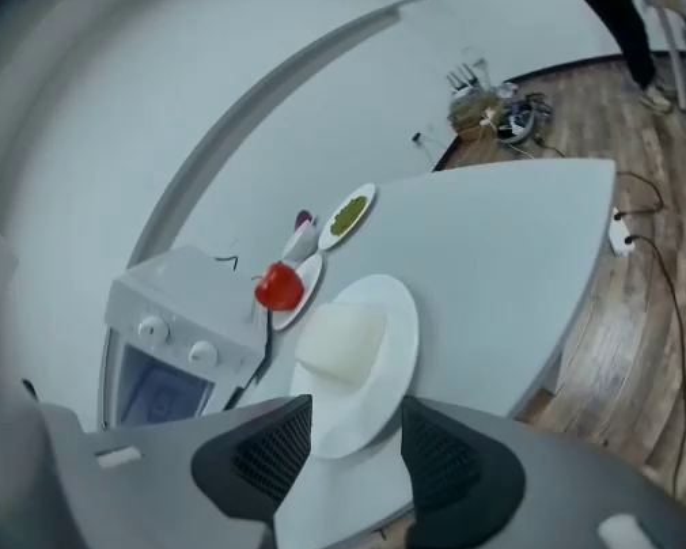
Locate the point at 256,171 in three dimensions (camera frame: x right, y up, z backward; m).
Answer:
(-0.545, 0.649, -1.200)

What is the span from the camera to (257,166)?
3.927 ft

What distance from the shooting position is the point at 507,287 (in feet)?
0.329

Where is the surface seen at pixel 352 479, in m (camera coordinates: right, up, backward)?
(0.004, -0.134, -0.097)

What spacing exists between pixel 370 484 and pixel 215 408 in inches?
14.91

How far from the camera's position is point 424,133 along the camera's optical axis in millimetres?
1540

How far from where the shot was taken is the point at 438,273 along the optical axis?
0.150 metres

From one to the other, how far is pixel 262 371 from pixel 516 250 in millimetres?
360

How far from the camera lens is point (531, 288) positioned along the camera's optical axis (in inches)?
3.45

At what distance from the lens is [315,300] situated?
297 millimetres

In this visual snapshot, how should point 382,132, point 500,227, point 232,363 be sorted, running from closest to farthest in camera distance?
point 500,227 < point 232,363 < point 382,132

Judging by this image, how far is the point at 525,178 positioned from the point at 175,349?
0.442m

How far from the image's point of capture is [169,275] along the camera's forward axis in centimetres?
28.1

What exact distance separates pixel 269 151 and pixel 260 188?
0.804 feet

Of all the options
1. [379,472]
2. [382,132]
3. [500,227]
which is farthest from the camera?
[382,132]

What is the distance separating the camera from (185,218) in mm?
1101

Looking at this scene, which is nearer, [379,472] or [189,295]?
[379,472]

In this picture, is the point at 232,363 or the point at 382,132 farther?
the point at 382,132

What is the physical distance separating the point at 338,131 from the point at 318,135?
15.1 cm

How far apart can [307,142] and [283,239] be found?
2.212 feet

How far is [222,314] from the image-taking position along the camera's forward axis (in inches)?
11.81

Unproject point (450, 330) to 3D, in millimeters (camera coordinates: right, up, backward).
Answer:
(68, -35, -116)

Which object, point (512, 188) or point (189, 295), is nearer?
point (512, 188)
